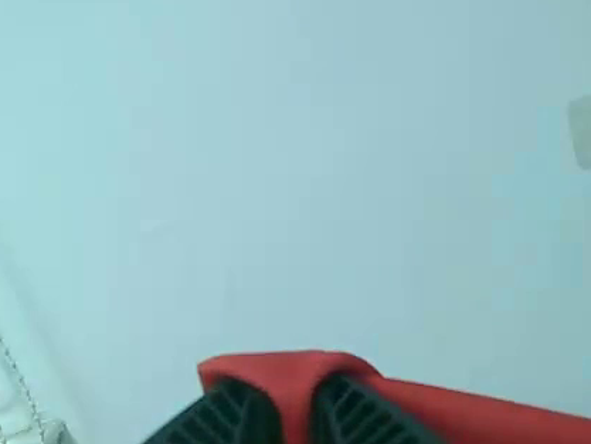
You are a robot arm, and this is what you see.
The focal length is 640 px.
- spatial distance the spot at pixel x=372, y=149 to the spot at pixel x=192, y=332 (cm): 23.0
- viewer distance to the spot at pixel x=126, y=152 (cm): 55.7
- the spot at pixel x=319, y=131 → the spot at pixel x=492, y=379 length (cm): 27.1
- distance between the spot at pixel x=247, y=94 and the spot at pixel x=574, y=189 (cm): 28.5
